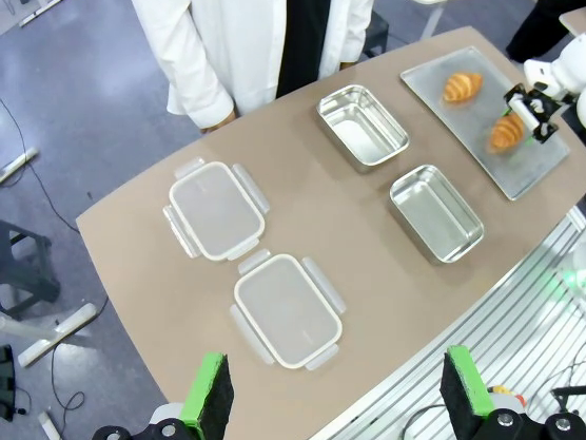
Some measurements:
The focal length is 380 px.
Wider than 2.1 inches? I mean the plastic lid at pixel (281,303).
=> yes
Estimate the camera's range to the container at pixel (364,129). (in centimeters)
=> approx. 80 centimeters
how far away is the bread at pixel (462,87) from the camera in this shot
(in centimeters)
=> approx. 84 centimeters
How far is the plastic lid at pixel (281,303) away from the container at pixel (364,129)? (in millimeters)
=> approx. 414 millimeters
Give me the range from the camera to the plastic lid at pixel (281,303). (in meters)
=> approx. 0.67 meters
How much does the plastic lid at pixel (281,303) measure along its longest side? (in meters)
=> approx. 0.19 meters
